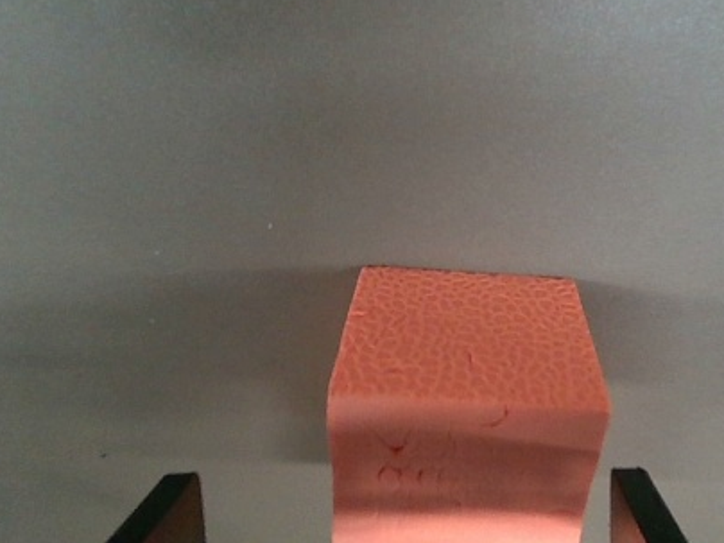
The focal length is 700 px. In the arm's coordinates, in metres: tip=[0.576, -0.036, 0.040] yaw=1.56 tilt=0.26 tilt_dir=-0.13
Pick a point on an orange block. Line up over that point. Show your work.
Orange block: pixel (468, 400)
Spot straight below the gripper: (408, 484)
Offset right in the picture ≈ 0.015 m
Offset up in the picture ≈ 0.033 m
Picture right, in the arm's axes = (cos(yaw), sin(yaw)) = (cos(1.56), sin(1.56)) = (0.011, 1.000)
Picture up, in the arm's axes = (-sin(yaw), cos(yaw)) = (-1.000, 0.011)
Move = offset right · picture right + offset up · picture up = 0.015 · (0.011, 1.000) + 0.033 · (-1.000, 0.011) = (-0.033, 0.015) m
New position = tip + move = (0.576, -0.036) + (-0.033, 0.015) = (0.543, -0.021) m
Distance to move = √((-0.033)² + 0.015²) = 0.036 m
Lined up to begin with (within 0.02 m)? 0.036 ≥ 0.02, so no
